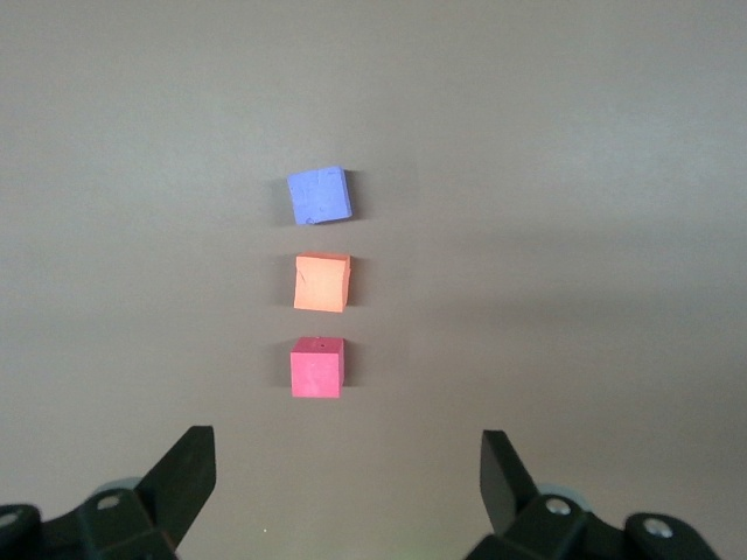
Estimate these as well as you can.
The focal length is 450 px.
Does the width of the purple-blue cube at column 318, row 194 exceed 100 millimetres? no
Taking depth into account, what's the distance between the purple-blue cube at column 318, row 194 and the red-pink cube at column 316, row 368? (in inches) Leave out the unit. 8.3
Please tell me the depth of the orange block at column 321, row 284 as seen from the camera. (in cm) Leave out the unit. 54.2
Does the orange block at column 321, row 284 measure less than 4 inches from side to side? yes
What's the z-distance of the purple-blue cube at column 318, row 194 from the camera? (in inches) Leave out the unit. 20.3
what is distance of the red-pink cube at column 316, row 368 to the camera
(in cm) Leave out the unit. 56.0
